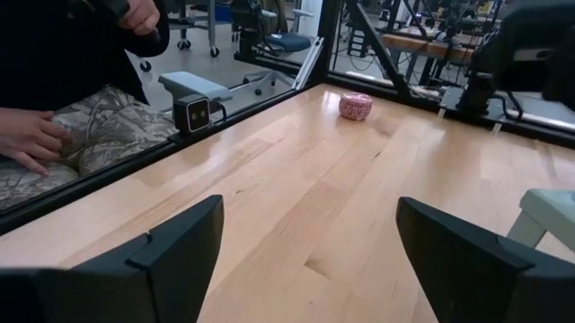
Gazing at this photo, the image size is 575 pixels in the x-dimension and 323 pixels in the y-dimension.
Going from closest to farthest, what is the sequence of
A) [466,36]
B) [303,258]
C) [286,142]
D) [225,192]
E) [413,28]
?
[303,258], [225,192], [286,142], [466,36], [413,28]

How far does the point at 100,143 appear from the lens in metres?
0.413

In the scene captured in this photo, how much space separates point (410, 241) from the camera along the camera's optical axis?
0.318 ft

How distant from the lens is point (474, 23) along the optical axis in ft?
4.987

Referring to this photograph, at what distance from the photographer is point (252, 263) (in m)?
0.253

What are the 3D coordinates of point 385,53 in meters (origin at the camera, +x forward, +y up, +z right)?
(0.660, 0.245, 0.225)

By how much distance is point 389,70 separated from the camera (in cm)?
67.0

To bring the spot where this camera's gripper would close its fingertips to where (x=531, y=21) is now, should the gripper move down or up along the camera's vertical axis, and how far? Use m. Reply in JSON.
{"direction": "up", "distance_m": 0.102}

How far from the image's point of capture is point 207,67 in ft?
9.846

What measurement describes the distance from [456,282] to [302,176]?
1.000 feet

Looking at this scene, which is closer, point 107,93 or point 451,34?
point 107,93

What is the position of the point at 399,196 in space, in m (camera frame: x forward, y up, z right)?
(0.362, -0.043, 0.140)

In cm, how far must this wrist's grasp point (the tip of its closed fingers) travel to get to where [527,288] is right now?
6.5

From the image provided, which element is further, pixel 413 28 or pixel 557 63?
pixel 413 28

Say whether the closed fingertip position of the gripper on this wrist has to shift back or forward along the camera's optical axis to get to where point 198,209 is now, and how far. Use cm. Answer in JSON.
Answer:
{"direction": "back", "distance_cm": 1.8}

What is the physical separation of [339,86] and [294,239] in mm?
540

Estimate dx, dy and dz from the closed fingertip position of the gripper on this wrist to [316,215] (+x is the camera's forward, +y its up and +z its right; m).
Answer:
(0.206, -0.040, 0.022)

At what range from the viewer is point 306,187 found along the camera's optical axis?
0.358m

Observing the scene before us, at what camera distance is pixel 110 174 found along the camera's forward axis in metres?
0.334

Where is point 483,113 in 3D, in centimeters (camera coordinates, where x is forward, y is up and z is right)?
(60.6, 10.0, 41.2)

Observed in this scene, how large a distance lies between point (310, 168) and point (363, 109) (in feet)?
0.690

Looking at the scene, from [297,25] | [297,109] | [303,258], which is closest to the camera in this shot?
[303,258]

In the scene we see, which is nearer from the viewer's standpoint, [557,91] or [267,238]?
[557,91]

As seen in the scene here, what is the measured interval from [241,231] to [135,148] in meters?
0.219

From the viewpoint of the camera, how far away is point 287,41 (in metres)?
2.333

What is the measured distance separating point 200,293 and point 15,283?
2.27 inches

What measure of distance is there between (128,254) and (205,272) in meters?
0.030
